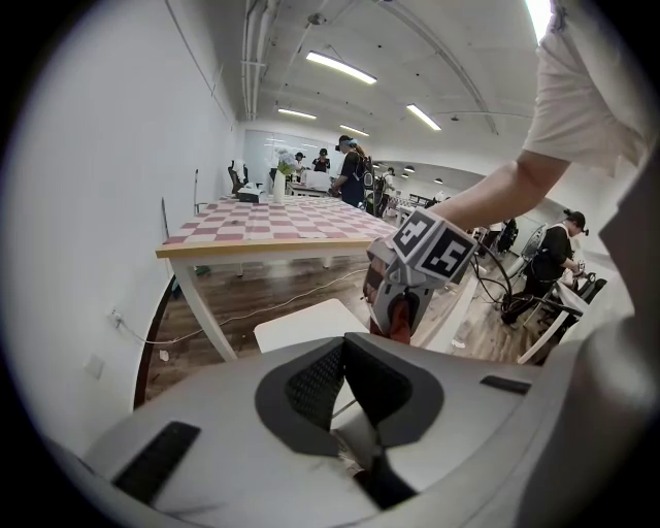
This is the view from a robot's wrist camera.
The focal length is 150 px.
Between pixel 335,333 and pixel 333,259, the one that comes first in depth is pixel 335,333.
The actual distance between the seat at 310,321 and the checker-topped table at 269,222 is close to 410 millimeters.
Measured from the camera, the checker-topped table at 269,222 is 553 millimeters away.
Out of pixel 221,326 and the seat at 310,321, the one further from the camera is pixel 221,326.
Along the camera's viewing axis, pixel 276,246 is 424 millimeters out.
